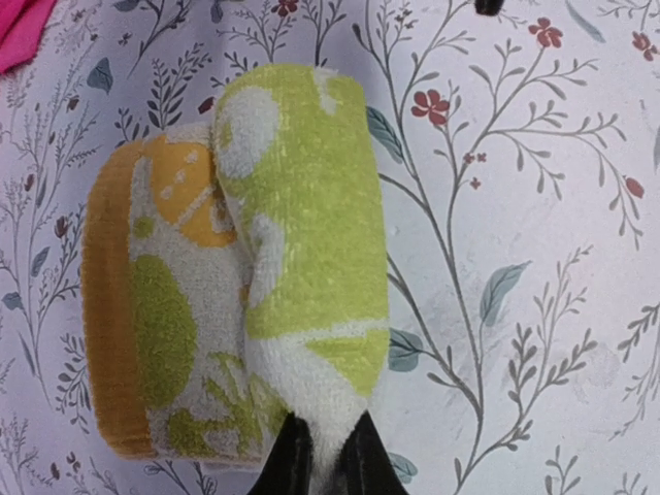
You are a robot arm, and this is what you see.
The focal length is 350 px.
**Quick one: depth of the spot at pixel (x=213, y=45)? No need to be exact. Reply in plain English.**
15 cm, roughly.

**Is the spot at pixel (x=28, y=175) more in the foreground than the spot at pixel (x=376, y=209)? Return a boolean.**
false

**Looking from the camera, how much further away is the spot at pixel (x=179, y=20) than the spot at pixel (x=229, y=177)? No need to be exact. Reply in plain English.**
6 cm.

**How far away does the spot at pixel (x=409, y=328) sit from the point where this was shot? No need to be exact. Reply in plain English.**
The depth is 11 cm.

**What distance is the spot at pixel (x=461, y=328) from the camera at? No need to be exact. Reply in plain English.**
Approximately 11 cm.

